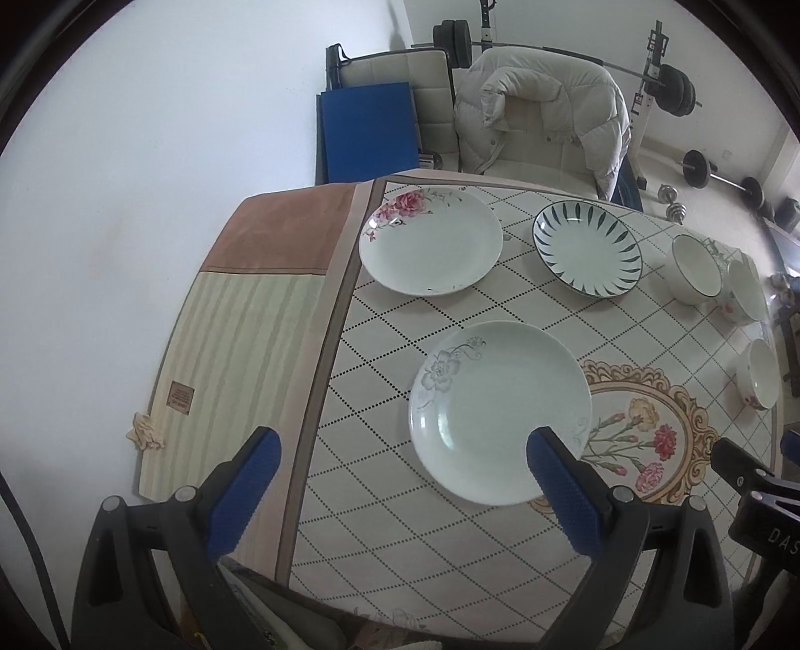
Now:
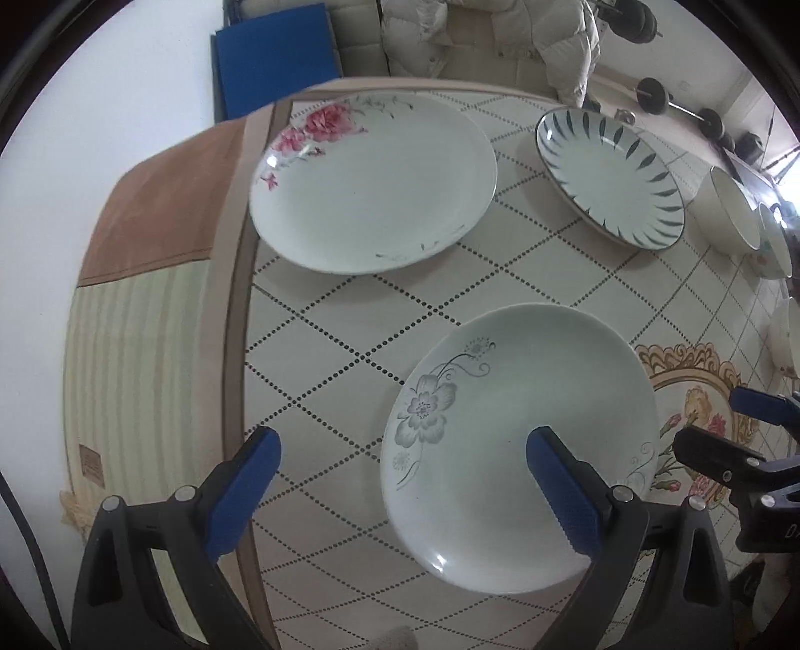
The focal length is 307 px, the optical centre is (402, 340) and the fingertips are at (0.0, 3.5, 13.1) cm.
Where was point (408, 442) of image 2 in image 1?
[428, 387]
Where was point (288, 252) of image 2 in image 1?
[379, 278]
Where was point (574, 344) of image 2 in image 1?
[534, 348]
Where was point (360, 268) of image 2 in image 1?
[417, 294]
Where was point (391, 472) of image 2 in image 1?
[415, 399]
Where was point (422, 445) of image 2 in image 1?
[436, 391]
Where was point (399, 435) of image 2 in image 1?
[424, 380]
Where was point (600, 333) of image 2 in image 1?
[554, 346]
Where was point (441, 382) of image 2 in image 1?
[452, 358]
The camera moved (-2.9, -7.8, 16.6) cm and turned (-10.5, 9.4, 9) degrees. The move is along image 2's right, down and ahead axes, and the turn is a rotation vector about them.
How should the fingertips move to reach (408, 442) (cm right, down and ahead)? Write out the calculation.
Match in image 1: (428, 387)
Lens distortion: small
With the camera's turn undone = (428, 387) rotated by (10.5, -9.4, -9) degrees = (380, 330)
Parallax in y = 330 - 442 = -112 px
Pixels from centre = 330 - 340 = -10 px
Depth = (focal length * move down - pixels from centre * move ahead) / parallax = (307 * (-7.8) - (-10) * 16.6) / (-112) = (-2394.6 - (-166)) / (-112) = -2228.6 / (-112) = 19.9 cm
Right of the camera ~ 0.4 cm
Down from the camera ~ 6.8 cm
Offset = (right, down, depth) - fingertips = (0.4, 6.8, 19.9) - (0.0, 3.5, 13.1) = (0.4, 3.3, 6.8) cm
Between the fingers? no
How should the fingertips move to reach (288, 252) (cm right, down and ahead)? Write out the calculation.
Match in image 1: (379, 278)
Lens distortion: too large to triangulate
Depth by eye ~ 21.6 cm
Right of the camera ~ -8.7 cm
Down from the camera ~ -6.7 cm
Offset = (right, down, depth) - fingertips = (-8.7, -6.7, 21.6) - (0.0, 3.5, 13.1) = (-8.7, -10.2, 8.5) cm
Between the fingers? no
